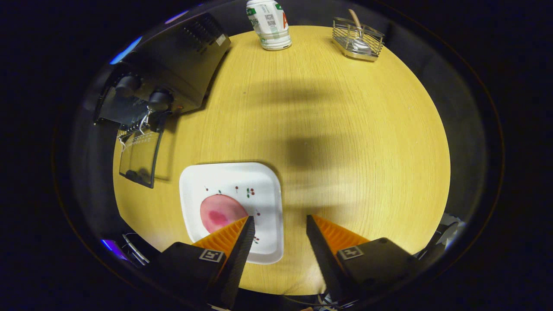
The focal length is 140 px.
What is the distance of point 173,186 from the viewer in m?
0.204

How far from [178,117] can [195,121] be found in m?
0.065

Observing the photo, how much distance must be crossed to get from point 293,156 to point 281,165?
1.9 cm

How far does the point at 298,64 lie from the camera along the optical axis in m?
0.173

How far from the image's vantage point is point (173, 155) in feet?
0.674

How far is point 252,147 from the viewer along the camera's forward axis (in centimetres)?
17.3

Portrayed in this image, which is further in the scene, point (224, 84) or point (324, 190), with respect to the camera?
point (224, 84)

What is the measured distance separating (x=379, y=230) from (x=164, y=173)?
1.252 ft

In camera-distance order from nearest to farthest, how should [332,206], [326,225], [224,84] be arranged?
[326,225], [332,206], [224,84]

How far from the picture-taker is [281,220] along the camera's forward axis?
0.499 ft

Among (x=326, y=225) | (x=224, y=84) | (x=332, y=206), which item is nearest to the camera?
(x=326, y=225)

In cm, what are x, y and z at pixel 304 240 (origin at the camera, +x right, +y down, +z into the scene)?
(3.1, 11.8, 15.4)

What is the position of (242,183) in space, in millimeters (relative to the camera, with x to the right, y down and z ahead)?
(-45, 31, 166)

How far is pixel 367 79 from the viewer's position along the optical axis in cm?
15.0

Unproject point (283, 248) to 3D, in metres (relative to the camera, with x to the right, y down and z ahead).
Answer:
(0.005, 0.134, 0.156)

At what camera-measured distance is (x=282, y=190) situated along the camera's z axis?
6.41 inches

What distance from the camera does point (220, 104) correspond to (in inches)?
7.43

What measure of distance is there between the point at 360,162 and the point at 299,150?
7.5cm

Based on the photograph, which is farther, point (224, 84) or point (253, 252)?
point (224, 84)

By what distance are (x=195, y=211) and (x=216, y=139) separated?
13.4 centimetres

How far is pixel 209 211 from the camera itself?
174mm

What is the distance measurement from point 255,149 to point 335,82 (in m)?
0.155
